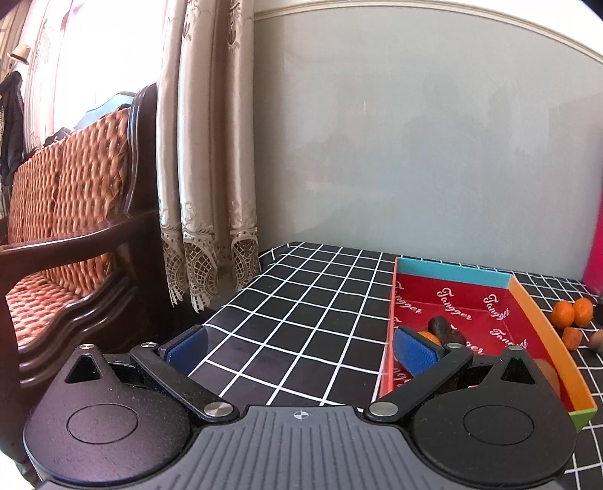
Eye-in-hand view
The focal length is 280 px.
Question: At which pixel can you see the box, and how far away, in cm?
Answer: (528, 302), 23.9 cm

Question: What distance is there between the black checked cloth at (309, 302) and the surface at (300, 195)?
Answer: 30.8 cm.

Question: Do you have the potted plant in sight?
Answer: Nope.

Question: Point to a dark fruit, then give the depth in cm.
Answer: (443, 328), 23.7 cm

